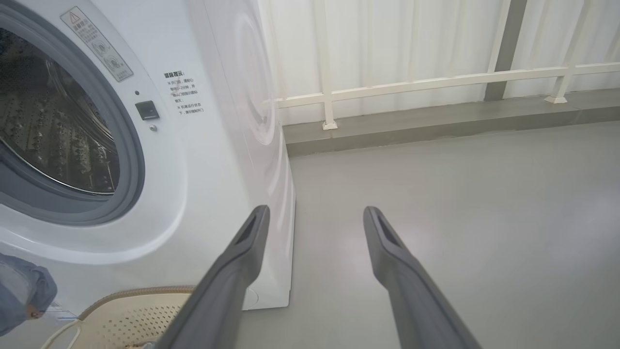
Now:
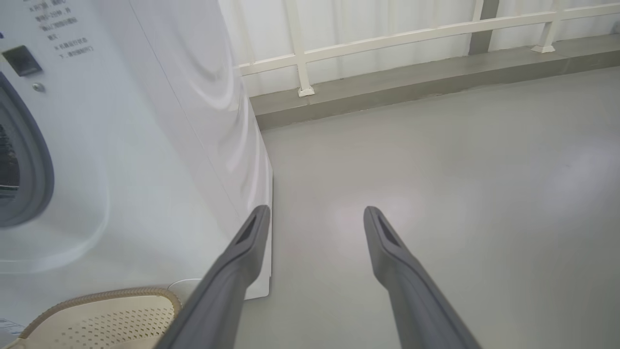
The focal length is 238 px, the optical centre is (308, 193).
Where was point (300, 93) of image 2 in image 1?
[324, 126]
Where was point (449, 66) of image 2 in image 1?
[464, 111]
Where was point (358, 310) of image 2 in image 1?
[366, 327]
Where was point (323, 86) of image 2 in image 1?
[345, 121]
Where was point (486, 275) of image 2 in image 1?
[485, 306]
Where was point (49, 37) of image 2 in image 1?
[176, 100]
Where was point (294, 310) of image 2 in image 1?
[309, 321]
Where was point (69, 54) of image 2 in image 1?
[186, 112]
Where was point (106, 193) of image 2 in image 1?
[182, 205]
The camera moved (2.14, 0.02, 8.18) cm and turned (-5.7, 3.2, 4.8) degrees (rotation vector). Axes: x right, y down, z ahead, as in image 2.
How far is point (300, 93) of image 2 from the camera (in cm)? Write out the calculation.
In image 1: (324, 126)
Lens distortion: small
With the camera's turn undone = (324, 126) rotated by (5.7, -3.2, -4.8) degrees = (304, 99)
Disparity in y = 99 - 93 = 6 px, too small to triangulate
Estimated depth ≈ 110.1 cm
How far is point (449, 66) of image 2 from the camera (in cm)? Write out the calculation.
In image 1: (464, 111)
Lens distortion: small
With the camera's turn undone = (464, 111) rotated by (5.7, -3.2, -4.8) degrees = (443, 74)
Disparity in y = 74 - 66 = 8 px, too small to triangulate
Estimated depth ≈ 108.8 cm
